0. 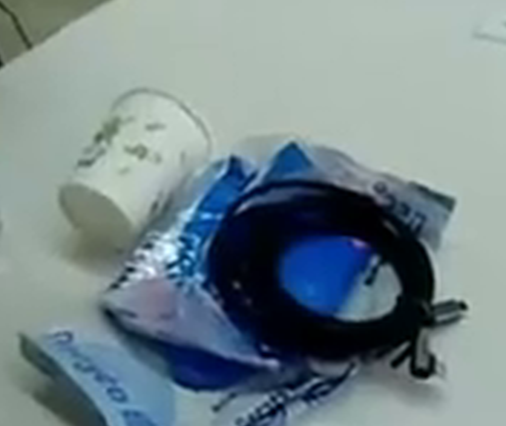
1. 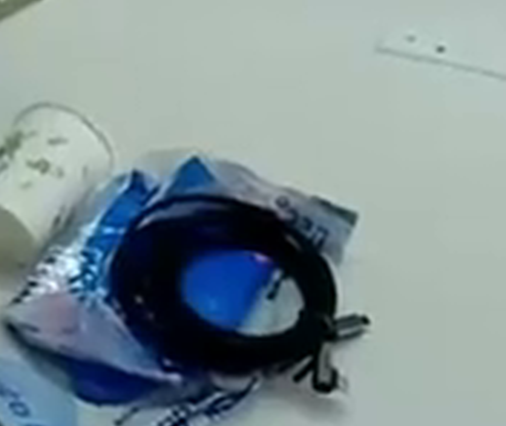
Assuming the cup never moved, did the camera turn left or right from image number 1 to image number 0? left
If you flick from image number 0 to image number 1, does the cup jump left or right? left
